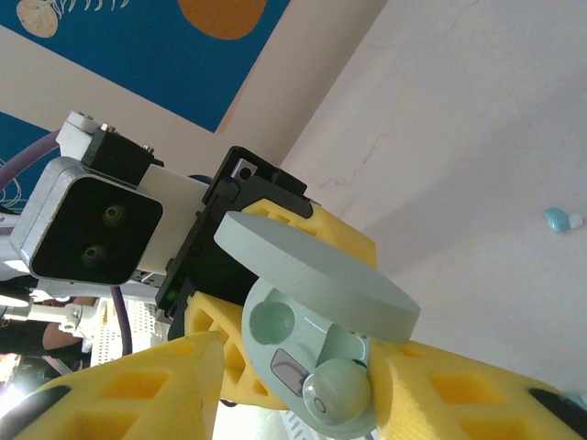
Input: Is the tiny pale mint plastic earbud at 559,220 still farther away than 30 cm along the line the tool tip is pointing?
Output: no
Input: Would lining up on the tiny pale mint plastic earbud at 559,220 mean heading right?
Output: yes
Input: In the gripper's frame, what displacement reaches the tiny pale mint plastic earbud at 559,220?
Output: right by 22.6 cm, down by 6.5 cm and forward by 20.6 cm
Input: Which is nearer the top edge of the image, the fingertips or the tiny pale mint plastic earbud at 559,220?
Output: the tiny pale mint plastic earbud at 559,220
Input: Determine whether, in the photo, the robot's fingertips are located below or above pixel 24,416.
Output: above
